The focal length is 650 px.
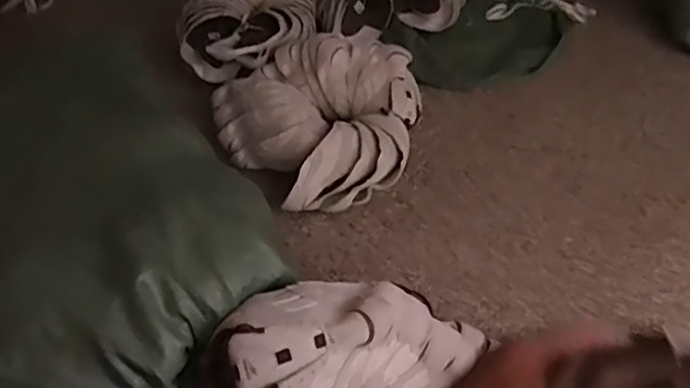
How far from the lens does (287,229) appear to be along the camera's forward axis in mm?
1175

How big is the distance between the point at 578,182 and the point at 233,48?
2.445ft

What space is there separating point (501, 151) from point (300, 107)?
1.338ft

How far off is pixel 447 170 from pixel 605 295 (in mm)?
374

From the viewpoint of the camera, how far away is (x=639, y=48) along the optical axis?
1.508m

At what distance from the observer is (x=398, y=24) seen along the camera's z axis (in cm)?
161.7

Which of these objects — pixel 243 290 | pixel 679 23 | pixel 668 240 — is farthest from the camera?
pixel 679 23

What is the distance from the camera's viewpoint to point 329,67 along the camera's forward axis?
131.8cm

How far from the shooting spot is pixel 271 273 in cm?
82.8

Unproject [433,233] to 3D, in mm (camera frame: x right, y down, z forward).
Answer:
(158, 70, 1169)

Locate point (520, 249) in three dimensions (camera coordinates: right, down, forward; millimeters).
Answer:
(302, 96, 1123)

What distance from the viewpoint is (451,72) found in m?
1.513

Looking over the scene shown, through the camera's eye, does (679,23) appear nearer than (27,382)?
No

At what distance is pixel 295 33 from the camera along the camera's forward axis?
54.75 inches

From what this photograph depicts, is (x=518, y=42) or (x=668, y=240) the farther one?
(x=518, y=42)

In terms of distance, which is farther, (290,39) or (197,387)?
(290,39)

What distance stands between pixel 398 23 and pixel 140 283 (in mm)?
1094

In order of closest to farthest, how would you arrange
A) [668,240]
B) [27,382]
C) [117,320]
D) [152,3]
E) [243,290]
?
[27,382], [117,320], [243,290], [668,240], [152,3]

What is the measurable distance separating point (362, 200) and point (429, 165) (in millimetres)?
166

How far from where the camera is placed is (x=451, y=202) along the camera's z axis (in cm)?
121.6

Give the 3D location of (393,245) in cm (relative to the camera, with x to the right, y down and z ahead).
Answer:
(8.7, 9.1, 115.7)

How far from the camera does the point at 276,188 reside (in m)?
1.267

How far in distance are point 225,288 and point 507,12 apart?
46.34 inches
